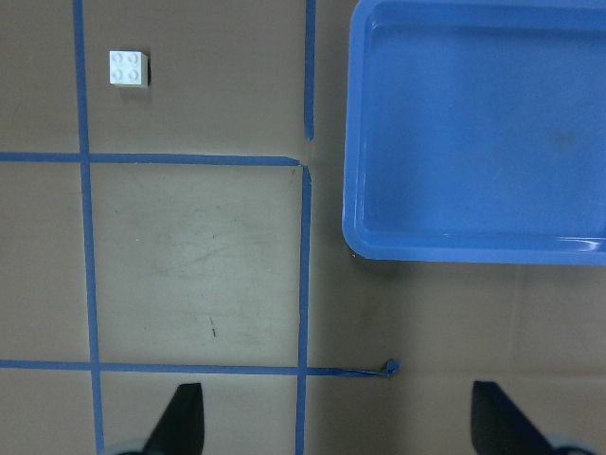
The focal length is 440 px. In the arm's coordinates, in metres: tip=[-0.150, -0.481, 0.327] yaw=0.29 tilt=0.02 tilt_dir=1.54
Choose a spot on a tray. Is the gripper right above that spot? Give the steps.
Tray: pixel (476, 139)
Where the gripper would land: (317, 252)
Offset right in the image ≈ 0.172 m
Offset up in the image ≈ 0.121 m
Image right, in the arm's axes = (cos(yaw), sin(yaw)) = (cos(0.29), sin(0.29)) = (0.958, 0.286)
Image up, in the arm's axes = (-sin(yaw), cos(yaw)) = (-0.286, 0.958)
Move = offset right × image right + offset up × image up = 0.172 × (0.958, 0.286) + 0.121 × (-0.286, 0.958) = (0.130, 0.165) m
Goal = tip + move = (-0.150, -0.481) + (0.130, 0.165) = (-0.020, -0.316) m
Distance to move = √(0.130² + 0.165²) = 0.210 m
Lined up (within 0.02 m)? 0.210 ≥ 0.02, so no
